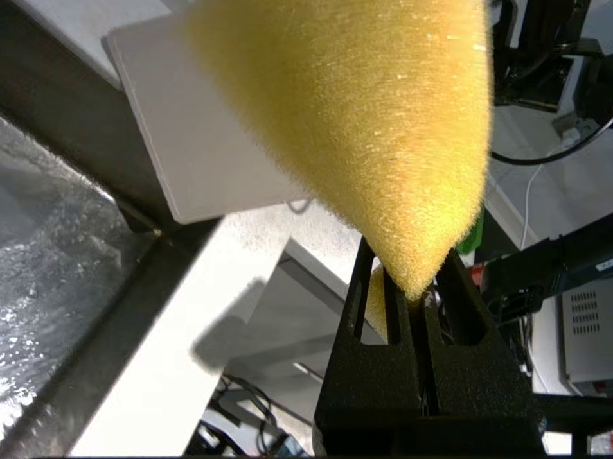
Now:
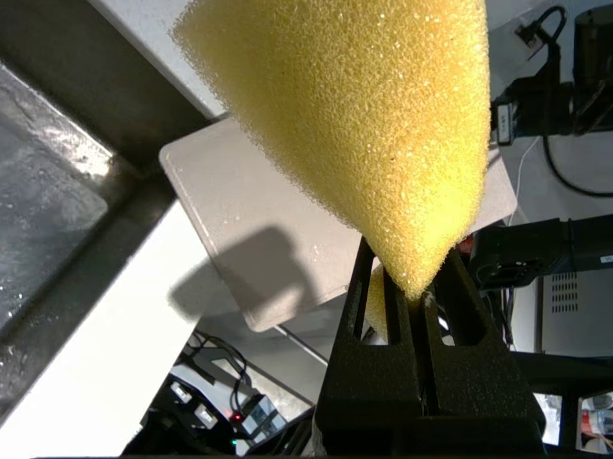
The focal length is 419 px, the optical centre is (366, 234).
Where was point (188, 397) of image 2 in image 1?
[216, 441]
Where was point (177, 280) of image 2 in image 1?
[199, 335]
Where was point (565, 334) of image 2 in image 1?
[589, 357]
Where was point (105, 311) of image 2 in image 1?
[135, 371]
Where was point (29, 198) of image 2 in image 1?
[59, 262]
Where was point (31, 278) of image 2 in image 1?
[67, 340]
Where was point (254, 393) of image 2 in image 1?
[279, 433]
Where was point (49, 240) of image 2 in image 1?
[81, 301]
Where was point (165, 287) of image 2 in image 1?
[188, 342]
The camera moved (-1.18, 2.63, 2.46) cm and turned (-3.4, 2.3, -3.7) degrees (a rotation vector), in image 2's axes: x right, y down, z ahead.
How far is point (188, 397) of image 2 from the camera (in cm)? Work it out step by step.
In image 1: (216, 441)
Lens distortion: small
With the camera's turn undone = (216, 441) rotated by (3.4, -2.3, 3.7) degrees = (189, 403)
Disparity in y = 403 − 397 = 6 px, too small to triangulate
Estimated depth ≈ 109.9 cm
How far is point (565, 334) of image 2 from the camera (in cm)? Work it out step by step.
In image 1: (589, 357)
Lens distortion: small
With the camera's turn undone = (589, 357) rotated by (3.4, -2.3, 3.7) degrees = (557, 341)
Disparity in x = 557 − 565 = -8 px, too small to triangulate
Estimated depth ≈ 123.5 cm
